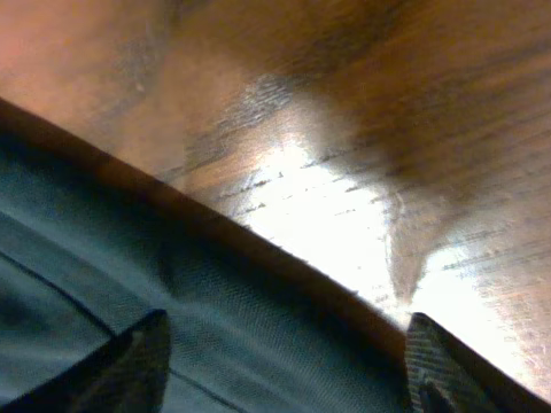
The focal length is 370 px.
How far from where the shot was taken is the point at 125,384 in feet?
0.239

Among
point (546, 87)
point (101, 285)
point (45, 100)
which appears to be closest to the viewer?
point (546, 87)

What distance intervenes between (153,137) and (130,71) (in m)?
0.015

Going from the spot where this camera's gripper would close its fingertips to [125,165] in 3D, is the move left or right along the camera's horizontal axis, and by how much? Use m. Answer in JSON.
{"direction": "left", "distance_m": 0.040}

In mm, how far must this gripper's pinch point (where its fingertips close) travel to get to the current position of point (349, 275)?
23

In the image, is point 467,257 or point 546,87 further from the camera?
point 467,257

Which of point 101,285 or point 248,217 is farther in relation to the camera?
point 101,285

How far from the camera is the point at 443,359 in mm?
72

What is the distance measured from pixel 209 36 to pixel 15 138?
60 mm

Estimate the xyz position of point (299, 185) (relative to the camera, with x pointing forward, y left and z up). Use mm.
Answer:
(87, -6, 5)

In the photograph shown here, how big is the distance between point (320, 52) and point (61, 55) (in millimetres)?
56

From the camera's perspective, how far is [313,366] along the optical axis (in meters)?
0.110

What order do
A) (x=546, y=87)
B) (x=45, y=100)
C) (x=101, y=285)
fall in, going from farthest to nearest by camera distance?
(x=101, y=285) > (x=45, y=100) > (x=546, y=87)

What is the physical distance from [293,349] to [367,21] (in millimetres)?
87

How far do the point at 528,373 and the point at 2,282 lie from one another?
0.551ft

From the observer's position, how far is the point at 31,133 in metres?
0.094

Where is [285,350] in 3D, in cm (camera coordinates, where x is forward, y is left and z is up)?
(10.9, -0.3, -4.2)

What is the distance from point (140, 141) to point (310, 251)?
0.164 feet

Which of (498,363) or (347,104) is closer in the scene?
(347,104)

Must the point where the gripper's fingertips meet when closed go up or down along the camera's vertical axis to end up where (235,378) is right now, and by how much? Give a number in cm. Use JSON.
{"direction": "down", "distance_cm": 2.2}

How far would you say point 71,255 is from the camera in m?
0.112

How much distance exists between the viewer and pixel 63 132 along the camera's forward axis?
3.61 inches

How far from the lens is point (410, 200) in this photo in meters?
0.084

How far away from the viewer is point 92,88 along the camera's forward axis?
8.4 cm

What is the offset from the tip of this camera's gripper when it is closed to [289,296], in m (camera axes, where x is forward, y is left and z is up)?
(0.011, -0.001, 0.009)

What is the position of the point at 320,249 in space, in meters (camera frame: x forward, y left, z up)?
(0.096, -0.012, -0.011)

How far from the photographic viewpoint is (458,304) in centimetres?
9.7
